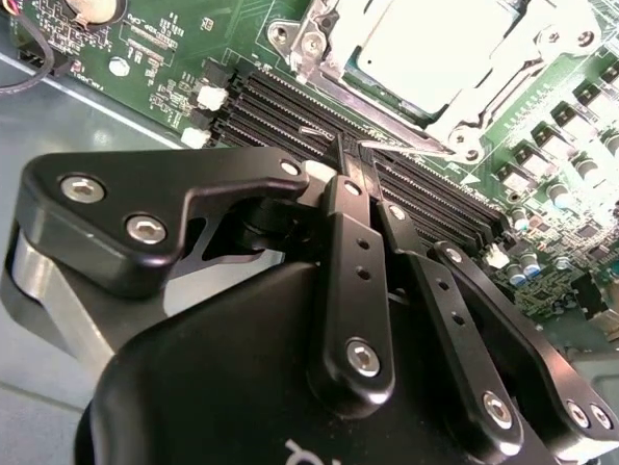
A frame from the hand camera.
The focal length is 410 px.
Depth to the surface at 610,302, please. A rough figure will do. 20 centimeters
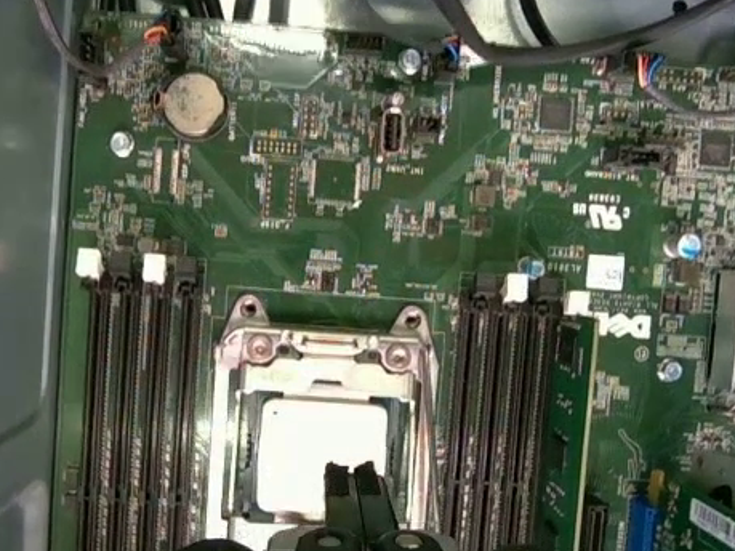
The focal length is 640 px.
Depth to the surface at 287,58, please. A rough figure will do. 22 centimeters
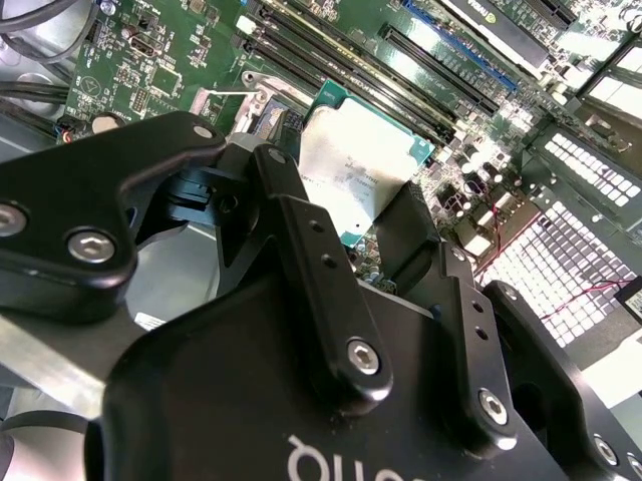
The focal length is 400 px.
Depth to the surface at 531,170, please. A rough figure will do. 29 centimeters
